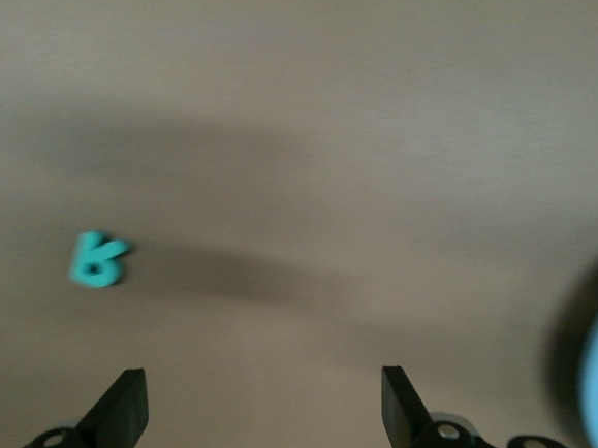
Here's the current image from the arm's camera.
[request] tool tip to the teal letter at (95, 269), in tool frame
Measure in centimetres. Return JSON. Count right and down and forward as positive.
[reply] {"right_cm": -11.4, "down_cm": -2.2, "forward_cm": 9.5}
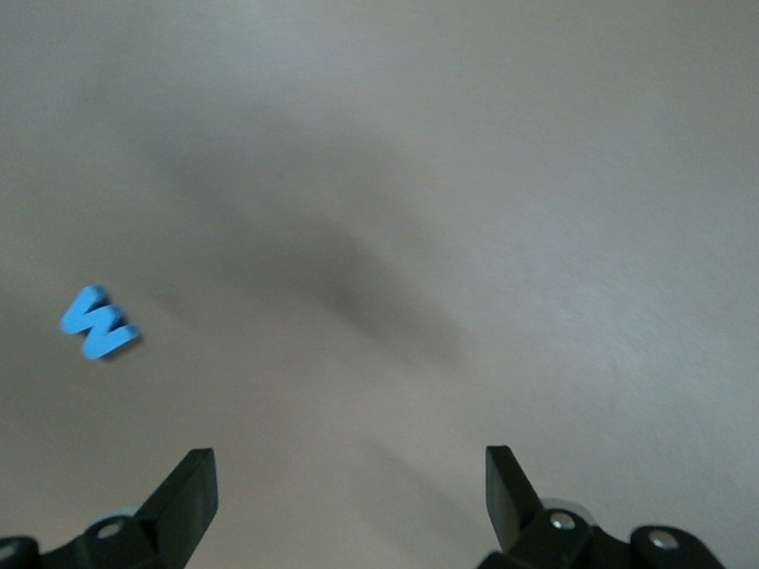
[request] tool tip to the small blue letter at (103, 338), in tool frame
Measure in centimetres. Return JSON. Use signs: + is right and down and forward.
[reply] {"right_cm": -14.8, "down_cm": -1.8, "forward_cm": 10.2}
